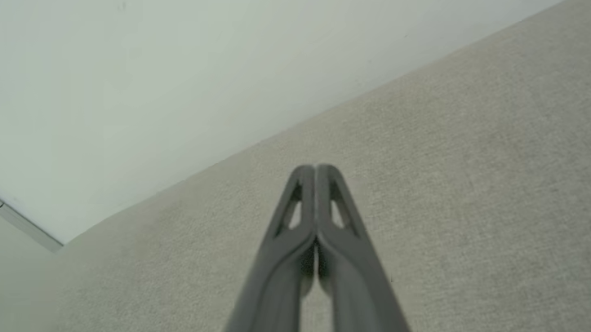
The picture puts the spot at pixel (526, 279) at a depth of 21.2 centimeters.
The range from the camera to the spot at pixel (263, 116) is 75.7 centimeters.
The z-distance from the camera to the spot at pixel (495, 1) is 57.3 centimeters.
Taking depth into account, the spot at pixel (385, 250) and the spot at pixel (585, 90) are 19.0 centimeters apart.
